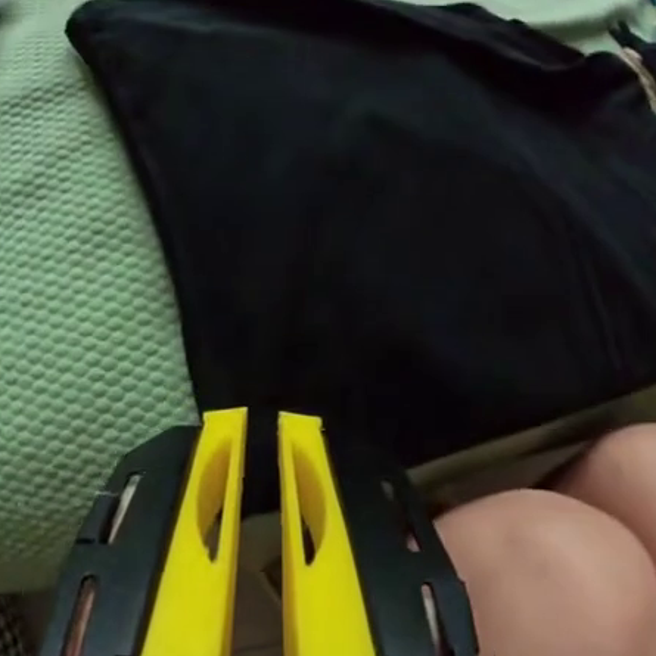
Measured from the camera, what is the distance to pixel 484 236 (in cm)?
26.2

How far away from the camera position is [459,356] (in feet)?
0.792

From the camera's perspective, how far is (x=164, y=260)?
0.216 meters

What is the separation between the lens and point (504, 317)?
0.254 metres

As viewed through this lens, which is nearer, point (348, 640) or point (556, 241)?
point (348, 640)

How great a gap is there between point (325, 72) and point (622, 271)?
25.5cm

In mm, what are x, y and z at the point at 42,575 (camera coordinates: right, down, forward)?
(-178, 146, 182)

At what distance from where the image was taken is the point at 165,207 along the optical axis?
21.1 centimetres

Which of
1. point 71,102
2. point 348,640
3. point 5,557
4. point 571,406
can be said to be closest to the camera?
point 348,640

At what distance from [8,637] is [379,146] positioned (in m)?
0.794

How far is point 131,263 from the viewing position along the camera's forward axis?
0.210 meters

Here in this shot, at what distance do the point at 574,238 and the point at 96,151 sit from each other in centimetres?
31.9

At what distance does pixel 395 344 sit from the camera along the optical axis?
0.767ft

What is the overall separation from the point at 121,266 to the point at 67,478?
118mm

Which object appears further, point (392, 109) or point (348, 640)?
point (392, 109)

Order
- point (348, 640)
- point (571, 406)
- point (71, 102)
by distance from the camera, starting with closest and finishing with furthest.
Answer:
point (348, 640)
point (71, 102)
point (571, 406)

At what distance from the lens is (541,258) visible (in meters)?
0.268

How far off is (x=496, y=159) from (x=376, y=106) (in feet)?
0.297

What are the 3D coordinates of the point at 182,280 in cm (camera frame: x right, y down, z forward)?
(-7.4, -2.7, 20.8)

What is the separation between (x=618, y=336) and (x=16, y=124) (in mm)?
435

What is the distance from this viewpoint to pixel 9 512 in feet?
0.537

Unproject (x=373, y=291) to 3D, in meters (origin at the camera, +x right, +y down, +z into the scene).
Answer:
(0.026, -0.021, 0.236)

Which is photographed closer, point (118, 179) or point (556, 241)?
point (118, 179)
